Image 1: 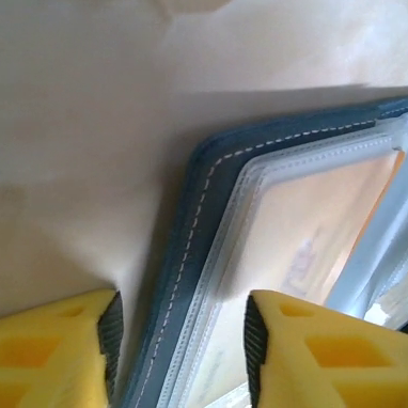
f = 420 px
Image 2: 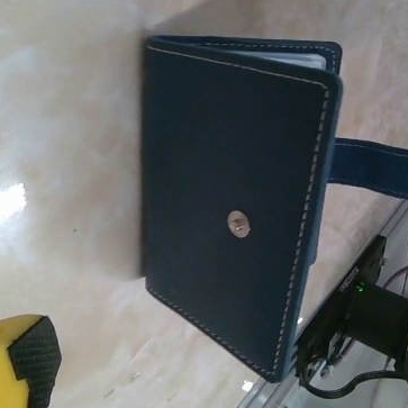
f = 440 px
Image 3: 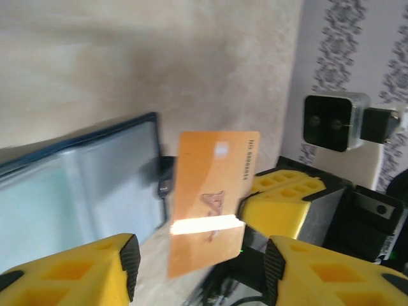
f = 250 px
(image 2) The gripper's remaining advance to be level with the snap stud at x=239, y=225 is 5.3 centimetres.
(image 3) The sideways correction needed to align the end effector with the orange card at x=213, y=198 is 0.6 centimetres right.
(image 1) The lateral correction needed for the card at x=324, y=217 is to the right.
